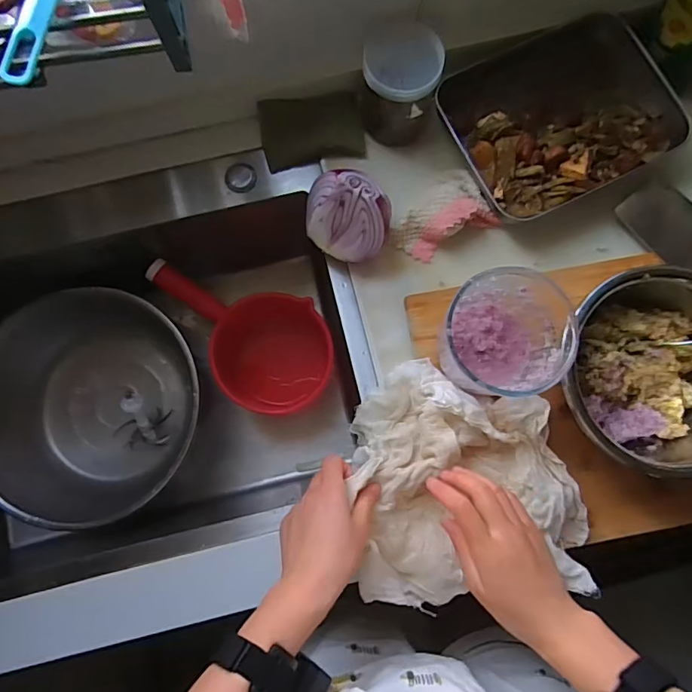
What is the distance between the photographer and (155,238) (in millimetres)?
658

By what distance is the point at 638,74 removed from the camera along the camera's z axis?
1.886 feet

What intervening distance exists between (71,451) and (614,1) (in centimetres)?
94.0

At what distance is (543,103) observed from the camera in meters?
0.58

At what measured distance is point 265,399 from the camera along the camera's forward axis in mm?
694

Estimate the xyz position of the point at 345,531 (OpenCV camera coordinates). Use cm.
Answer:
(0.0, 16.0, 41.3)

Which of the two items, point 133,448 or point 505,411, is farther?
point 133,448

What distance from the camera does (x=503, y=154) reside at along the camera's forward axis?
1.836 ft

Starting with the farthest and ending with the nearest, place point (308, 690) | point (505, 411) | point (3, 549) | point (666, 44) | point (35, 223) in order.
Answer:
point (35, 223) > point (3, 549) > point (666, 44) > point (505, 411) > point (308, 690)

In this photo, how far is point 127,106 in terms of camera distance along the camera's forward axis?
63.7 cm

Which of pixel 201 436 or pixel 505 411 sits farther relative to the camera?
pixel 201 436

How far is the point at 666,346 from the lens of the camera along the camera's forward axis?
0.49m

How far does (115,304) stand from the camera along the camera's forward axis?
29.79 inches

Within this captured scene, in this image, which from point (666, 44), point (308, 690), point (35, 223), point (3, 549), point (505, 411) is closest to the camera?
point (308, 690)

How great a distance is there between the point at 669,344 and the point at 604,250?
144 millimetres

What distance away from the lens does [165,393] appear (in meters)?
0.73

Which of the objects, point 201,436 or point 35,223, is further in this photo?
point 35,223

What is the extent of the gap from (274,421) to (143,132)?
45.6 centimetres

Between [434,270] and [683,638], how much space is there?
1.59 meters

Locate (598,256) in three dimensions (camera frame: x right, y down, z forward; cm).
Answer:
(30.4, -10.7, 57.5)

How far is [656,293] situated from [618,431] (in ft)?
0.50

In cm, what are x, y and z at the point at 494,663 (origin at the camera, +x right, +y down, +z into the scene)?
(16.4, 34.9, 52.5)

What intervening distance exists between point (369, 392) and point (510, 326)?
16.8cm
